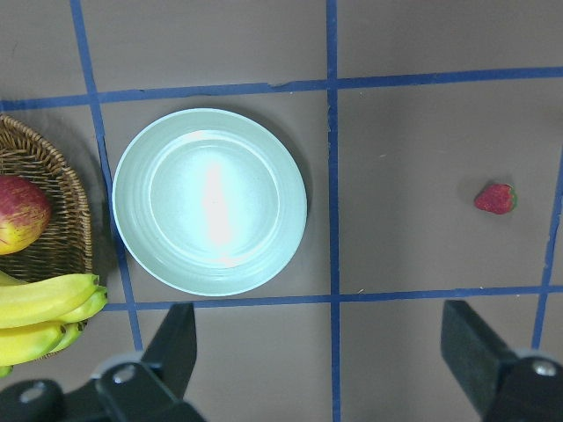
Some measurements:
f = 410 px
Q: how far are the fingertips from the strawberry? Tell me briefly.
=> 32.3 centimetres, roughly.
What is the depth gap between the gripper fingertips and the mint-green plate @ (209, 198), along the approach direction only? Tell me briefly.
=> I'd say 27.2 centimetres.
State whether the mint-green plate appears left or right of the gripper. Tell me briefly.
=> That's left.
